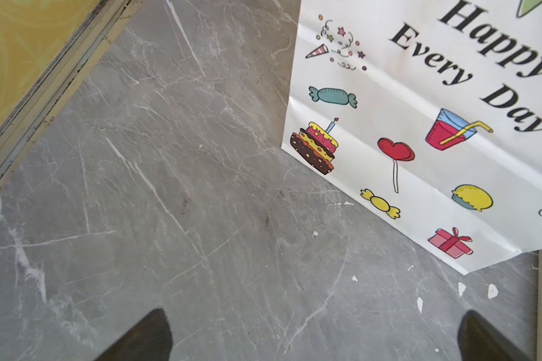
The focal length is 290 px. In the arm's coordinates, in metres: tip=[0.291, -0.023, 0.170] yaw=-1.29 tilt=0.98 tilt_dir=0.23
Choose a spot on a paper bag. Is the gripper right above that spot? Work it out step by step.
Paper bag: pixel (509, 94)
Spot straight below the gripper: (295, 333)
Offset right in the image ≈ 0.096 m
Offset up in the image ≈ 0.092 m
Image right, in the arm's axes = (cos(yaw), sin(yaw)) = (cos(-1.29), sin(-1.29)) = (0.277, -0.961)
Image up, in the arm's axes = (-sin(yaw), cos(yaw)) = (0.961, 0.277)
Move = offset right × image right + offset up × image up = 0.096 × (0.277, -0.961) + 0.092 × (0.961, 0.277) = (0.115, -0.067) m
Target = tip + move = (0.291, -0.023) + (0.115, -0.067) = (0.406, -0.090) m
Length of the move = √(0.115² + (-0.067)²) = 0.133 m
Lined up (within 0.02 m)? 0.133 ≥ 0.02, so no
